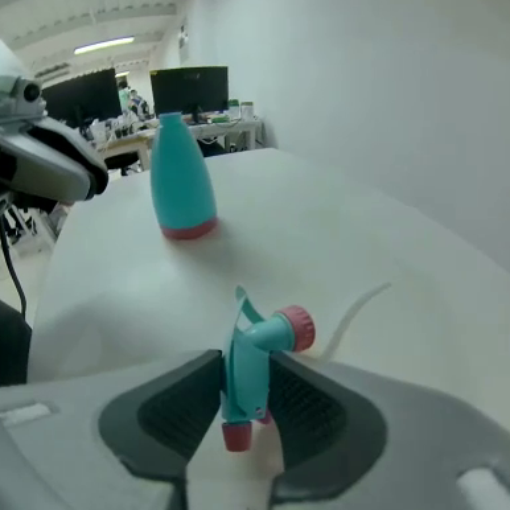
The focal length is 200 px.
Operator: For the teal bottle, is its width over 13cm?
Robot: no
